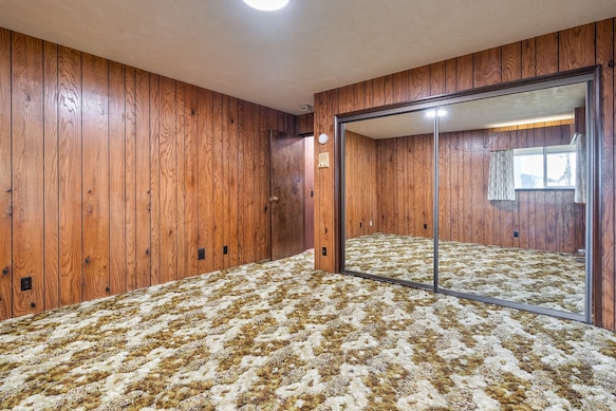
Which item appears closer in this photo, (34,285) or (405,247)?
(34,285)

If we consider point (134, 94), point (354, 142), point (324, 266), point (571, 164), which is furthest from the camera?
point (354, 142)

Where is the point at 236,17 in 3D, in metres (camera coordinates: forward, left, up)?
(2.28, 0.55, 1.44)

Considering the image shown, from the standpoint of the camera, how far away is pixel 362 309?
2.71 meters

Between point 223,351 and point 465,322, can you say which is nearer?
point 223,351

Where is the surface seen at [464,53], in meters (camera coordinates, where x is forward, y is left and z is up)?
(2.88, -1.52, 1.48)

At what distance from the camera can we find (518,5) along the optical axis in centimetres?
217

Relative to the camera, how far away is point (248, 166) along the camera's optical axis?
451cm

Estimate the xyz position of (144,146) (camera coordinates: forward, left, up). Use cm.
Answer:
(334, 185, 67)

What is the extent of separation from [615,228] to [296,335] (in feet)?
8.41

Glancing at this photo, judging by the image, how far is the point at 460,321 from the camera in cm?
243

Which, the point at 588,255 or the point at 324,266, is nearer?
the point at 588,255

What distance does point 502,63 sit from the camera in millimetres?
2735

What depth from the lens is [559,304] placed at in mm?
2803

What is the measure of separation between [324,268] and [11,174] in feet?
10.9

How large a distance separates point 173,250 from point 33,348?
165 cm

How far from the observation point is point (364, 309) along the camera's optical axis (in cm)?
271

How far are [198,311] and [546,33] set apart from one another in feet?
12.7

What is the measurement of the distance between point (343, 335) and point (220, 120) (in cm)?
324

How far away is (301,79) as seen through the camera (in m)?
3.57

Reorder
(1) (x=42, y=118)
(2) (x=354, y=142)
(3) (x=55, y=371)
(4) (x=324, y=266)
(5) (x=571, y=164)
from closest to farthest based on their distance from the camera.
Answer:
(3) (x=55, y=371)
(1) (x=42, y=118)
(4) (x=324, y=266)
(5) (x=571, y=164)
(2) (x=354, y=142)

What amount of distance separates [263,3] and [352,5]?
0.64 metres

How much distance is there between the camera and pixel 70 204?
9.22 ft
